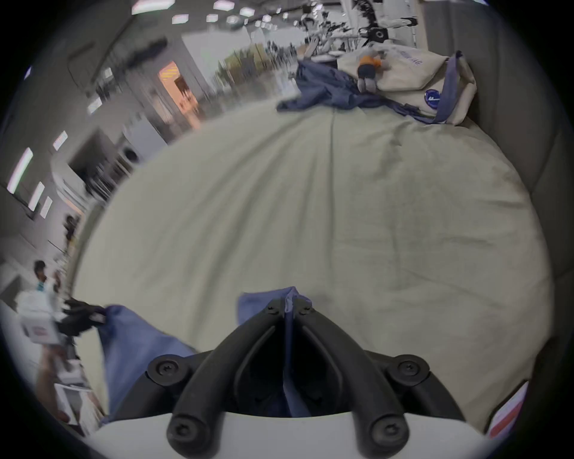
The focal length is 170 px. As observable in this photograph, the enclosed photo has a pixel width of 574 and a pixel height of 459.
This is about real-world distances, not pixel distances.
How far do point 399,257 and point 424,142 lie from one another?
0.20 m

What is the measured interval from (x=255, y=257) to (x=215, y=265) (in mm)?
55

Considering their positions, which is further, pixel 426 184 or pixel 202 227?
pixel 202 227

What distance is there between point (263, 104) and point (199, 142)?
0.25m

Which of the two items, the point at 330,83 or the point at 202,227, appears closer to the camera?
the point at 202,227

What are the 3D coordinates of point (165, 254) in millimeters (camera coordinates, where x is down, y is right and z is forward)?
(41, -205, 239)

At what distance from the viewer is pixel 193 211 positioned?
26.3cm

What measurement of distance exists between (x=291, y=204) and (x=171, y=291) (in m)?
0.20

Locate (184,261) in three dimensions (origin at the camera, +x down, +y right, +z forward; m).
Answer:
(0.045, -0.148, 0.214)

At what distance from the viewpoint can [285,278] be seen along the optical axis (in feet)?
0.51

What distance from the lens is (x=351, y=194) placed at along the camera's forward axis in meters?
0.18

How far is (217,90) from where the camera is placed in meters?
4.21

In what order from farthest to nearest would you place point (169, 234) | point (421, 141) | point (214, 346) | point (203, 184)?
point (203, 184), point (169, 234), point (421, 141), point (214, 346)

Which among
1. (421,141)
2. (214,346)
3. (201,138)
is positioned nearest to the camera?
(214,346)

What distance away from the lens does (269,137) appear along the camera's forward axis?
30.6 cm

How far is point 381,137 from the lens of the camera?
208 millimetres

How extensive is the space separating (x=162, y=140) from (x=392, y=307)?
3.56 meters

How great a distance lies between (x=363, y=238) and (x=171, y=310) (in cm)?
25.1

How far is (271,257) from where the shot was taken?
0.17 meters

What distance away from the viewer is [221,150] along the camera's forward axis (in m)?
0.36

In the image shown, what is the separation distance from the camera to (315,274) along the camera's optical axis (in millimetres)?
148

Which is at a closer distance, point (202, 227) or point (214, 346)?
point (214, 346)

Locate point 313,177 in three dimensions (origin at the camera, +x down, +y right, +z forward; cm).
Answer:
(-6.6, 3.4, 20.7)
